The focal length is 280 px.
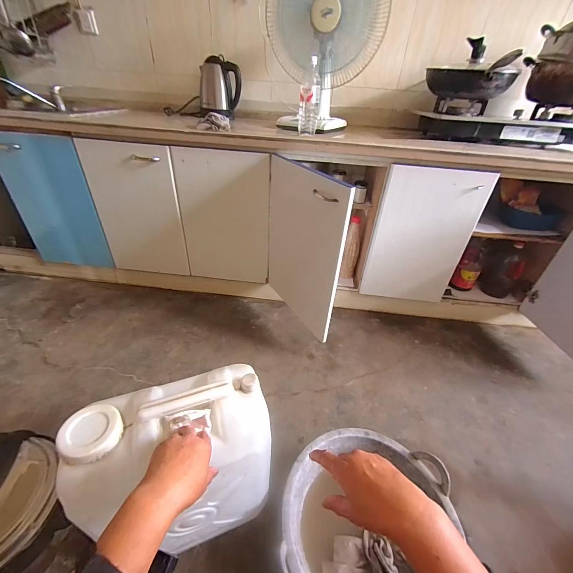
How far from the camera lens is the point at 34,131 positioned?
3.470 feet

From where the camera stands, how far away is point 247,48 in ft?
4.115

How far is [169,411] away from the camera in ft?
1.550

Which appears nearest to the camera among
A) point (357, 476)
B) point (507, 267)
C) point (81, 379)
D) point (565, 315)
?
point (357, 476)

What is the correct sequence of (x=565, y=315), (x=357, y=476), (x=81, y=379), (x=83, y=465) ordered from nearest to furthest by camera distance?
(x=357, y=476) → (x=83, y=465) → (x=81, y=379) → (x=565, y=315)

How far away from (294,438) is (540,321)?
1135 millimetres

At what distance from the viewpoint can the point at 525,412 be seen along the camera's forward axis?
97.9 centimetres

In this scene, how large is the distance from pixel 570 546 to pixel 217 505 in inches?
34.03

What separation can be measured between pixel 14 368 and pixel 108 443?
2.744 ft

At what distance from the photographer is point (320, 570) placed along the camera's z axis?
23.67 inches

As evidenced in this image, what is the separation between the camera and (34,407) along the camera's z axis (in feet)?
2.842

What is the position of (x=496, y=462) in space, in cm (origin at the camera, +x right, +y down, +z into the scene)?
(63.6, 53.3, 85.4)

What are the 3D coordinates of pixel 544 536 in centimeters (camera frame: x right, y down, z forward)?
(64.5, 62.4, 70.6)

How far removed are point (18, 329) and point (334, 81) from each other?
1546mm

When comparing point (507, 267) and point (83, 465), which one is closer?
point (83, 465)

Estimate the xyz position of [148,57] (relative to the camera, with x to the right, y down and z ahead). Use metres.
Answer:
(-0.634, -1.052, 1.297)

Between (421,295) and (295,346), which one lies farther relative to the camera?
(421,295)

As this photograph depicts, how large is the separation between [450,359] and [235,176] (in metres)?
1.127

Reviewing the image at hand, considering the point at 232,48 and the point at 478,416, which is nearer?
the point at 478,416

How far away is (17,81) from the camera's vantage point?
127.9cm

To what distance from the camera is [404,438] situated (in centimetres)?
89.4

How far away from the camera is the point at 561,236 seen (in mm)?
1068

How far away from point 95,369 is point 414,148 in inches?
52.53
